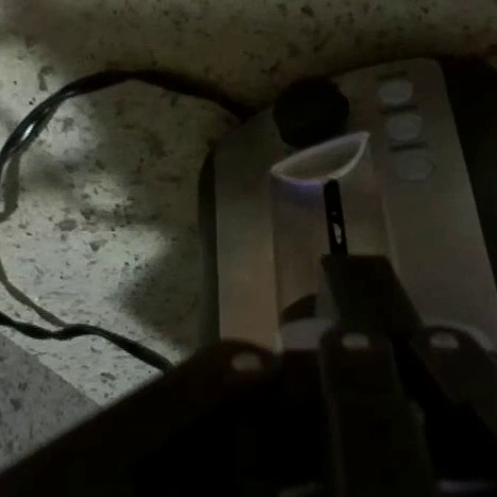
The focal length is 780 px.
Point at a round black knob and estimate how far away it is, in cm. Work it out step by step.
Pixel: (312, 112)
Opposite edges: (275, 123), (347, 98)
Apparent size = sqrt((347 - 275)^2 + (123 - 98)^2) = 76 px
Real size ≈ 2.9 cm
Distance = focal length * real size / apparent size = 780 * 2.9 / 76 = 29.8 cm
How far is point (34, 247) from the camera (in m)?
0.42
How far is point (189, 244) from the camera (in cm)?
42.2
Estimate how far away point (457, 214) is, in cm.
25.6
